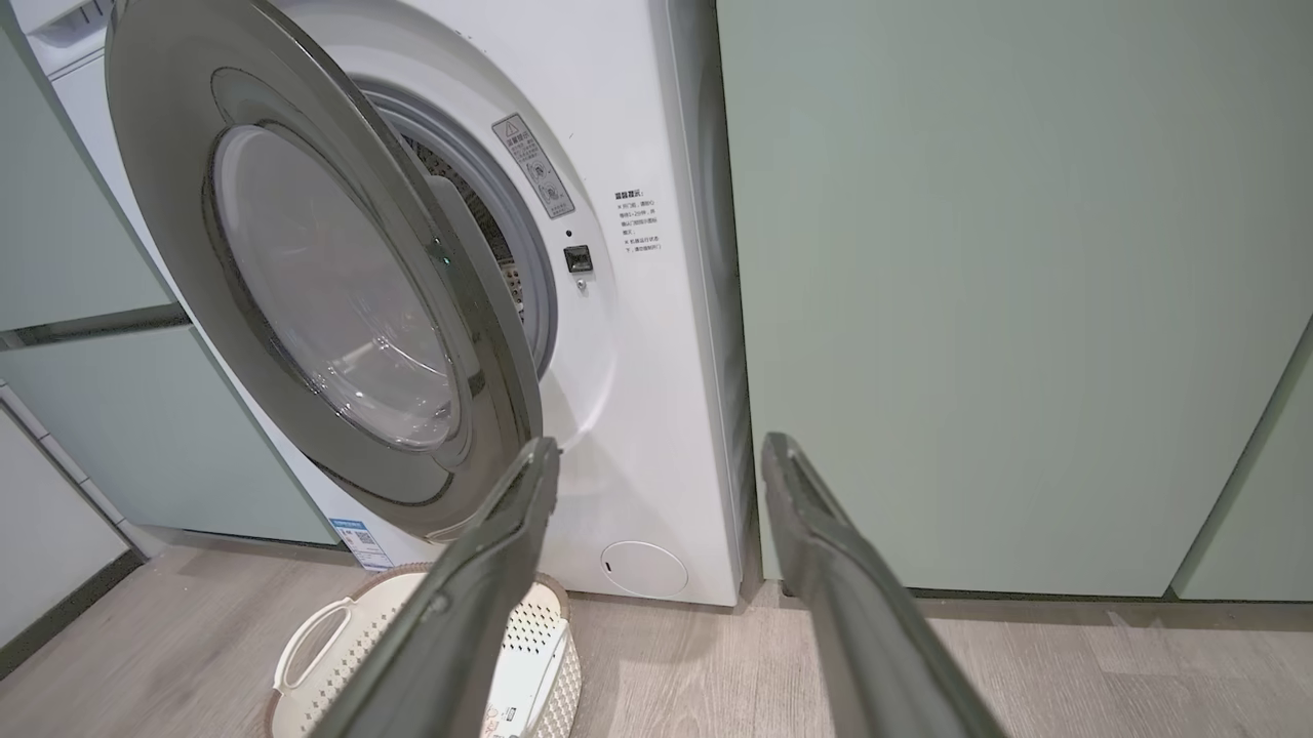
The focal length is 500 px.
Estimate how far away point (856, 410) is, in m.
0.438
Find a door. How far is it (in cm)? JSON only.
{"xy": [174, 206], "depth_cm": 43.6}
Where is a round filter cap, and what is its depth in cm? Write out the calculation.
Pixel: (644, 570)
Edges: (600, 563), (688, 576)
Size in the image = sqrt((688 - 600)**2 + (576 - 563)**2) = 89 px
Physical size ~ 11.0 cm
Distance = focal length * physical size / size in the image = 500 * 11.0 / 89 = 61.8 cm
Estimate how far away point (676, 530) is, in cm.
56.2
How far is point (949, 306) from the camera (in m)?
0.375
